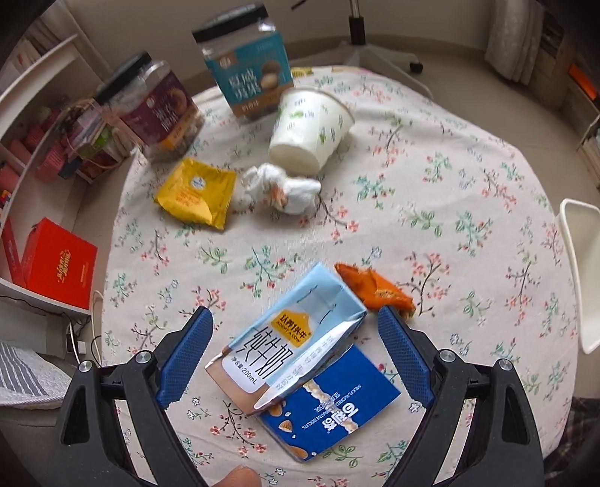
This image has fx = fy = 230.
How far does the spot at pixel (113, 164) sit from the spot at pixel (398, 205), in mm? Around 1251 millimetres.
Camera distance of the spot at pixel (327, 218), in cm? It's roughly 21.2 centimetres from the lens.
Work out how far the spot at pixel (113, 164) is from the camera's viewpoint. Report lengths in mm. Its depth is about 836 millimetres.
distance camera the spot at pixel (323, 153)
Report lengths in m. It's about 0.202 metres away.
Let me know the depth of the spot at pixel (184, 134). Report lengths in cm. I'd estimate 28.3 centimetres.
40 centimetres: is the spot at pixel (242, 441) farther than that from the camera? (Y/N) N
